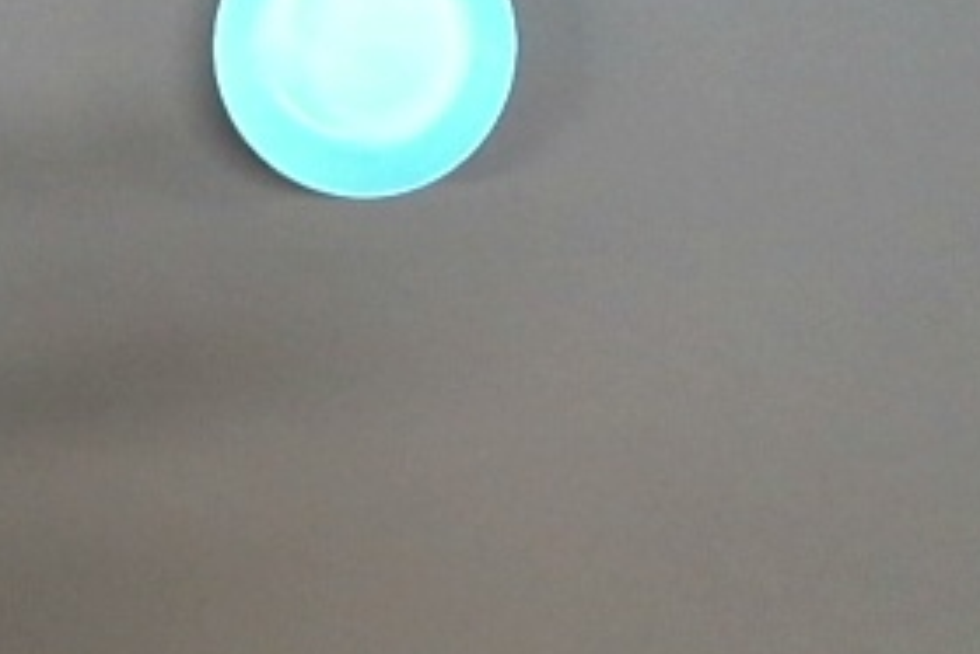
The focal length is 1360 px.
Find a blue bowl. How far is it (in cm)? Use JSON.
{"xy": [369, 54], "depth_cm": 56.7}
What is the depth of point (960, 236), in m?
0.588
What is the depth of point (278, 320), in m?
0.604
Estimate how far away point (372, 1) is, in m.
0.561
